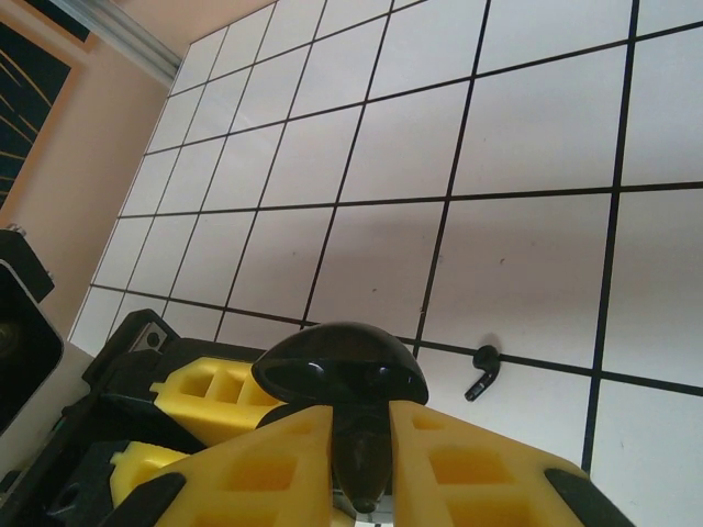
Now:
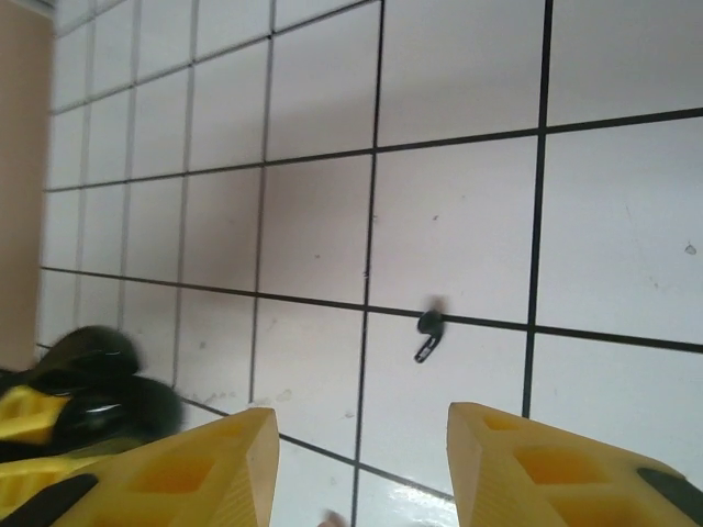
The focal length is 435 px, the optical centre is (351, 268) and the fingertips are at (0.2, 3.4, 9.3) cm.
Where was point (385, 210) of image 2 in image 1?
[450, 251]
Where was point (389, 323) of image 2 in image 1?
[442, 359]
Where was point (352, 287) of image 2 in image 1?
[405, 321]
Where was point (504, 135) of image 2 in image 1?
[578, 192]
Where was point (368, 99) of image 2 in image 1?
[448, 155]
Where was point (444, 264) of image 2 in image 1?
[506, 304]
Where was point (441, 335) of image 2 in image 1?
[496, 374]
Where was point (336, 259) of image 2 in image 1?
[393, 294]
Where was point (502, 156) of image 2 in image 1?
[574, 210]
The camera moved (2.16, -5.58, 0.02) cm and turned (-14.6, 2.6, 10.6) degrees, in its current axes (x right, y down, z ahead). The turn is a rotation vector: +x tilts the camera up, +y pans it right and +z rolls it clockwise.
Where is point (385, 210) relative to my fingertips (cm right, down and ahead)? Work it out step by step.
Same point in image 1: (450, 251)
Lens distortion: small
With the camera's turn undone = (450, 251) rotated by (14.6, -2.6, -10.6) degrees = (418, 120)
Shift in y = 120 - 210 = -90 px
Pixels from centre = 120 - 268 = -148 px
Depth = (focal length * move down - pixels from centre * move ahead) / shift = (435 * (-5.58) - (-148) * 0.02) / (-90) = (-2427.3 - (-2.96)) / (-90) = -2424.34 / (-90) = 26.9 cm
Right of the camera = (x - centre x) * depth / focal length = (385 - 351) * 26.9 / 435 = 2.1 cm
Down from the camera = (y - centre y) * depth / focal length = (210 - 268) * 26.9 / 435 = -3.6 cm
Offset = (right, down, depth) - fingertips = (2.1, -3.6, 26.9) - (0.2, 3.4, 9.3) = (1.9, -7.0, 17.6) cm
Between the fingers? no
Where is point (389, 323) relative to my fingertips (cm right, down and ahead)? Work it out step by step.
Same point in image 1: (442, 359)
Lens distortion: small
With the camera's turn undone = (442, 359) rotated by (14.6, -2.6, -10.6) degrees = (425, 231)
Shift in y = 231 - 323 = -92 px
Pixels from centre = 231 - 268 = -37 px
Depth = (focal length * move down - pixels from centre * move ahead) / shift = (435 * (-5.58) - (-37) * 0.02) / (-92) = (-2427.3 - (-0.74)) / (-92) = -2426.56 / (-92) = 26.4 cm
Right of the camera = (x - centre x) * depth / focal length = (389 - 351) * 26.4 / 435 = 2.3 cm
Down from the camera = (y - centre y) * depth / focal length = (323 - 268) * 26.4 / 435 = 3.3 cm
Offset = (right, down, depth) - fingertips = (2.3, 3.3, 26.4) - (0.2, 3.4, 9.3) = (2.1, -0.1, 17.1) cm
Between the fingers? no
